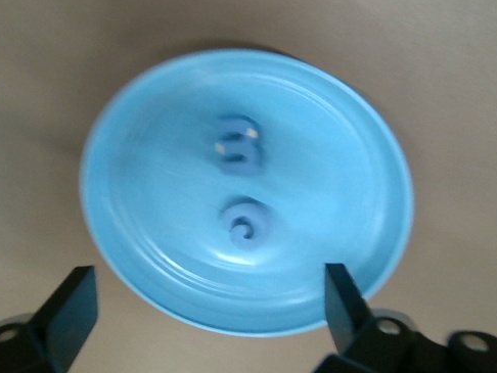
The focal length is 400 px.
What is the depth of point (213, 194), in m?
0.258
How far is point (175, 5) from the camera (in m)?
0.222
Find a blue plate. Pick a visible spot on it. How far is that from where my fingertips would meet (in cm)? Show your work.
Where the fingertips would meet: pixel (210, 273), depth ≈ 16.4 cm
Blue plate: pixel (342, 152), depth ≈ 23.5 cm
Forward = object depth - fingertip depth = 23.5 - 16.4 = 7.1 cm
Right of the fingertips ≈ 7.3 cm
Down from the fingertips ≈ -4.6 cm
Straight-line distance = √(forward² + right² + down²) = √(7.1² + 7.3² + (-4.6)²) = 11.2 cm
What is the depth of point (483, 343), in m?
0.094
